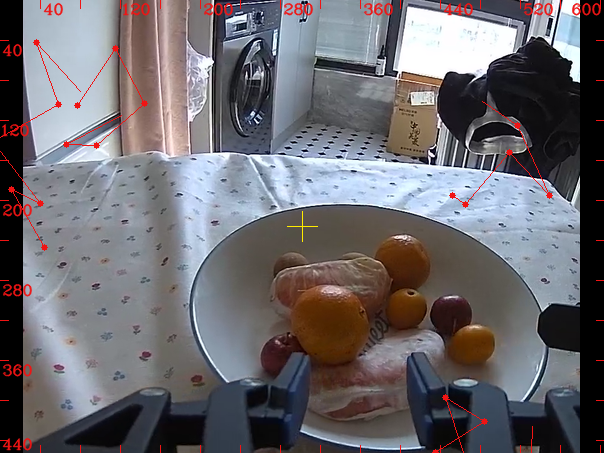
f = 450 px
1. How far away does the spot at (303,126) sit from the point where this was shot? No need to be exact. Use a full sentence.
From where the picture was taken, the spot at (303,126) is about 278 centimetres away.
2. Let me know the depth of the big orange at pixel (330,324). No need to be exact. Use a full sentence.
The big orange at pixel (330,324) appears at a camera distance of 22 centimetres.
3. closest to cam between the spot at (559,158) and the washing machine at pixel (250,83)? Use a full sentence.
In the depth comparison of the spot at (559,158) and the washing machine at pixel (250,83), the closer one is the spot at (559,158).
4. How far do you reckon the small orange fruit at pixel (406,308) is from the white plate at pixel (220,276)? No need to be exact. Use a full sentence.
The vector from the small orange fruit at pixel (406,308) to the white plate at pixel (220,276) has a length of 11 centimetres.
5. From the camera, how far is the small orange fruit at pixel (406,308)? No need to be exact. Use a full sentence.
The distance between the lens and the small orange fruit at pixel (406,308) is 27 centimetres.
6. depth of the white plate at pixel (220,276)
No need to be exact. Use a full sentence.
As far as I can tell, the white plate at pixel (220,276) is 27 centimetres from the camera.
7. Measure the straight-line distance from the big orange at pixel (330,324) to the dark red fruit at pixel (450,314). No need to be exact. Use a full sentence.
A string stretched from the big orange at pixel (330,324) to the dark red fruit at pixel (450,314) would measure 8 centimetres.
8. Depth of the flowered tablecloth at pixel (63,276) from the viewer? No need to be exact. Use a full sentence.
Along the camera's viewing axis, the flowered tablecloth at pixel (63,276) is 30 centimetres out.
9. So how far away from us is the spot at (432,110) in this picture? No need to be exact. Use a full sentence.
The camera is separated from the spot at (432,110) by 229 centimetres.
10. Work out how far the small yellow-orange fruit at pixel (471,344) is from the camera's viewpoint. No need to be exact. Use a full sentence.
The depth at the small yellow-orange fruit at pixel (471,344) is 23 centimetres.
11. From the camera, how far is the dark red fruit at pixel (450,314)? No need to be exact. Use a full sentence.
The camera's distance to the dark red fruit at pixel (450,314) comes out to 25 centimetres.
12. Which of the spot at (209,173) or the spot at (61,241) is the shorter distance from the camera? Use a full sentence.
Looking at the spot at (209,173) and the spot at (61,241), the camera sits closer to the spot at (61,241).
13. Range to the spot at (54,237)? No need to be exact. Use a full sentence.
The spot at (54,237) sits 35 centimetres from the camera.
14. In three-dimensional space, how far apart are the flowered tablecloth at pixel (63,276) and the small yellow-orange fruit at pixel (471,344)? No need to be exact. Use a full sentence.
The real-world distance between the flowered tablecloth at pixel (63,276) and the small yellow-orange fruit at pixel (471,344) is approximately 29 centimetres.
